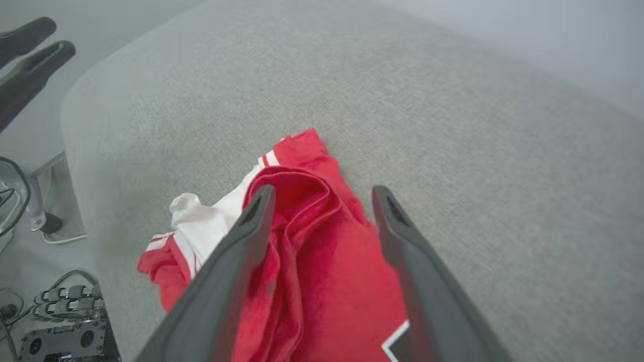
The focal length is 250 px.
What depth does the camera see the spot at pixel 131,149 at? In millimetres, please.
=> 275 millimetres
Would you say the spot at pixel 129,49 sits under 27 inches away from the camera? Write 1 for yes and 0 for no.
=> 1
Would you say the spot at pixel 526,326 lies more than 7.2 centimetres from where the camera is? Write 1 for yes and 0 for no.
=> 1
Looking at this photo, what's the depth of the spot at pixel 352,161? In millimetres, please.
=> 215 millimetres
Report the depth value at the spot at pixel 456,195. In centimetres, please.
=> 18.7 centimetres
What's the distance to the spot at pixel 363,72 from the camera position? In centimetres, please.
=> 27.7 centimetres
